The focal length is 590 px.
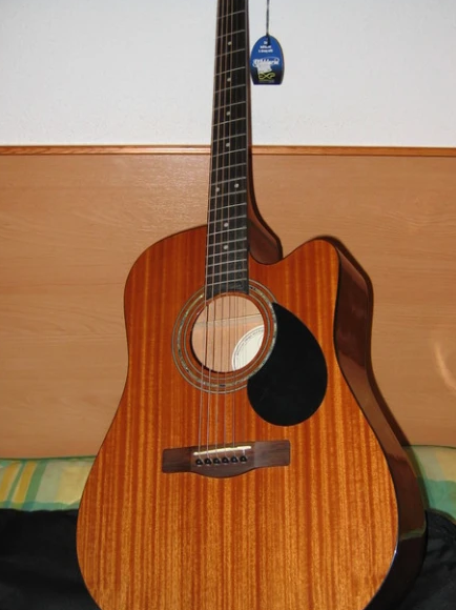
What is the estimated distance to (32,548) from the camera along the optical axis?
1.06 m

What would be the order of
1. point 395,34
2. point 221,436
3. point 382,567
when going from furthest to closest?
point 395,34
point 221,436
point 382,567

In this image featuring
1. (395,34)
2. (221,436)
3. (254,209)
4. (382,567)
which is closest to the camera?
(382,567)

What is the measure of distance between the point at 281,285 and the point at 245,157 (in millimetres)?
250

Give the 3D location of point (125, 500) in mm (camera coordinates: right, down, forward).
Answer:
(-149, 283, 864)

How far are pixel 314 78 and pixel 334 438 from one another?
33.3 inches

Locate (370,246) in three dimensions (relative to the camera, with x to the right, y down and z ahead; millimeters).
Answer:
(324, -133, 1340)

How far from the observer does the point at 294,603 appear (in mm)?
743

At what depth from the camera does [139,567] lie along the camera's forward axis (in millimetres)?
823

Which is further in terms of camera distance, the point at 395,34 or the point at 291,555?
the point at 395,34

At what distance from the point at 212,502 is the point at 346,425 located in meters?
0.21

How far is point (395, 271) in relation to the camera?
135 cm

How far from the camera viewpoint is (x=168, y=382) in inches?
36.1

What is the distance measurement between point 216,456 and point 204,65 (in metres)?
0.87

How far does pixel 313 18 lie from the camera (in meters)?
1.27

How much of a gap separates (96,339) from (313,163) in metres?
0.64

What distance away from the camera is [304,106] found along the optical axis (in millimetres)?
1303

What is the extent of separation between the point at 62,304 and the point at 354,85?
2.70 ft

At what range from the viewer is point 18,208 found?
1335mm

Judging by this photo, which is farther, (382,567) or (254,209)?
(254,209)

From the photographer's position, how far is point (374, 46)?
1.28 metres

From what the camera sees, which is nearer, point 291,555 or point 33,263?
point 291,555

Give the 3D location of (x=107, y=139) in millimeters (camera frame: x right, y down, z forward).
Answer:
(-268, -369, 1317)
